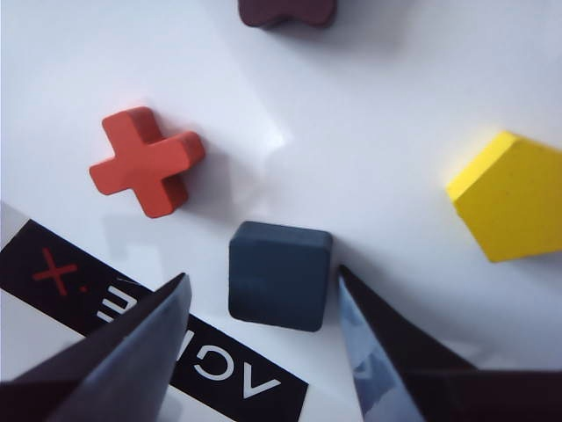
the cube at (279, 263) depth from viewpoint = 12 cm
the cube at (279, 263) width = 3 cm
